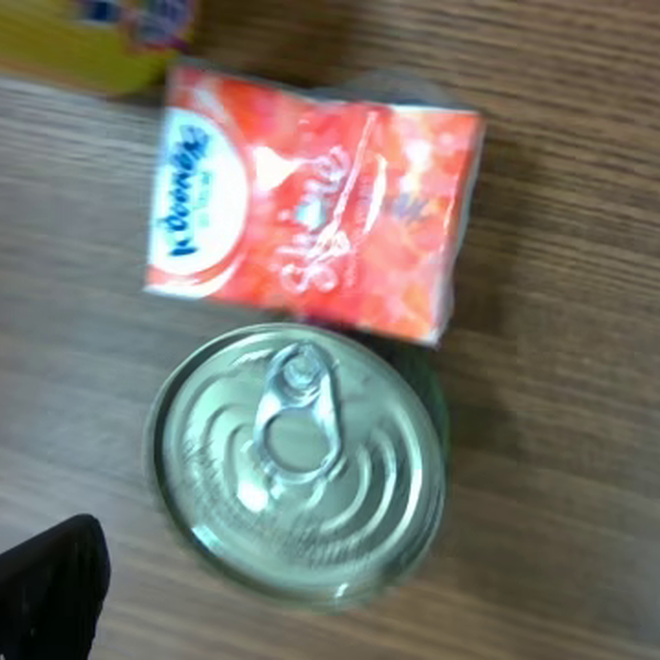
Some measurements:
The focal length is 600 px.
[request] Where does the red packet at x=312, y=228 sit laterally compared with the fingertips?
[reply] 0.7 inches to the left
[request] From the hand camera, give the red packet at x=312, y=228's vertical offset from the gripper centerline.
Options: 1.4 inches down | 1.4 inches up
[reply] 1.4 inches up
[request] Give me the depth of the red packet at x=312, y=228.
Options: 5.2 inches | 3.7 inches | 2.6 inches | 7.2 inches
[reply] 5.2 inches
